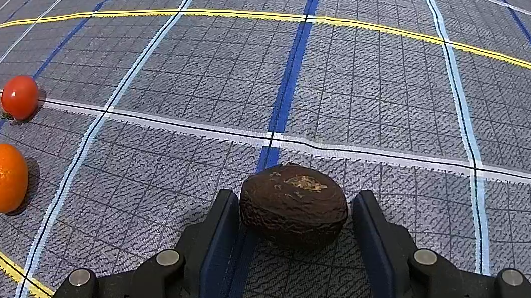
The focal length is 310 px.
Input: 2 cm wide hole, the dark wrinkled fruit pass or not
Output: no
